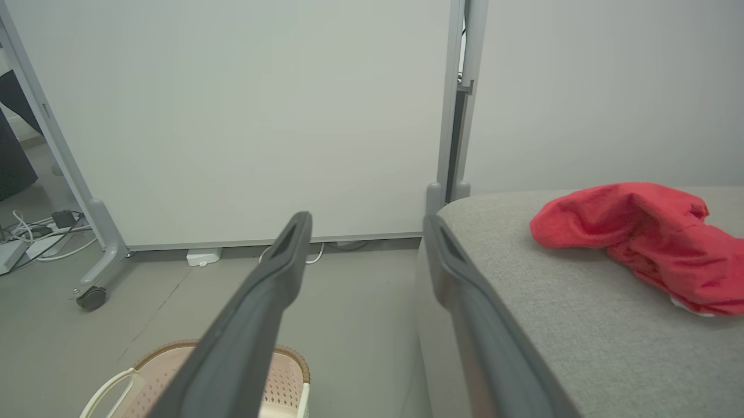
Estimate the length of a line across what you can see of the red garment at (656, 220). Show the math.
Actual span ≈ 8.5 cm
Endpoints: (634, 272), (671, 188)
Apparent span = sqrt((671 - 634)^2 + (272 - 188)^2) = 92 px
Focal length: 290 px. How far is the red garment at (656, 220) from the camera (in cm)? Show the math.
Depth = focal length * actual span / apparent span = 290 * 8.5 / 92 = 26.8 cm
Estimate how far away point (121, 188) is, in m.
0.761
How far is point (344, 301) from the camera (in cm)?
74.1
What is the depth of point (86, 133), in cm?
68.5
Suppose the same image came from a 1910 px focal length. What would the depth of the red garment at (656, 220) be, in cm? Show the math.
Depth = focal length * actual span / apparent span = 1910 * 8.5 / 92 = 176.5 cm
